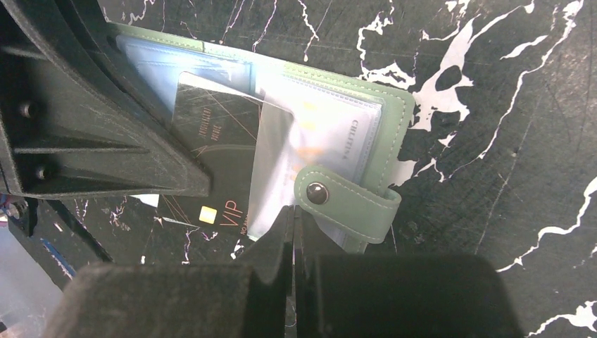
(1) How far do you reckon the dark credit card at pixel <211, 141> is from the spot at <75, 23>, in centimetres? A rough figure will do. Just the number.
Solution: 7
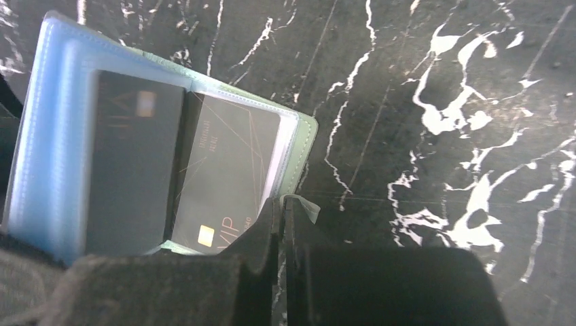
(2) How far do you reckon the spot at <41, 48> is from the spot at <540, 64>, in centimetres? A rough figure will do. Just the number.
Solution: 18
